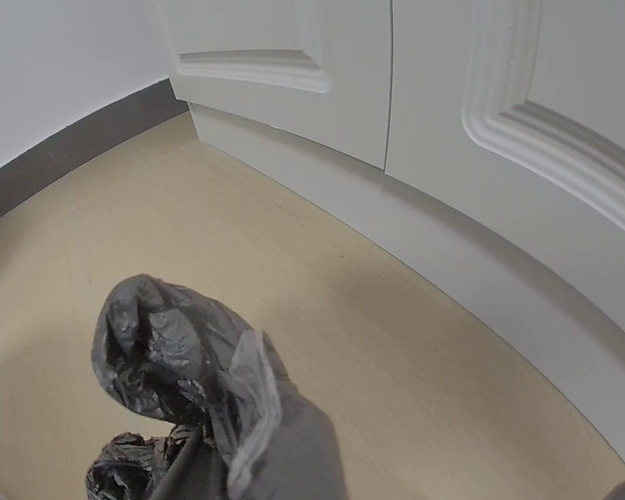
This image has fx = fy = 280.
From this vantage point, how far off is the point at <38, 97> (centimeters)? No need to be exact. about 36 cm
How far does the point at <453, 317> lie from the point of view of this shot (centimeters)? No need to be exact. about 23 cm
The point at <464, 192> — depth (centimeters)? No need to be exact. about 17 cm
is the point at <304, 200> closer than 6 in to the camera no
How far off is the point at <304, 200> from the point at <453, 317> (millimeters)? about 199 mm
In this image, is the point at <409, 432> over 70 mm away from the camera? yes
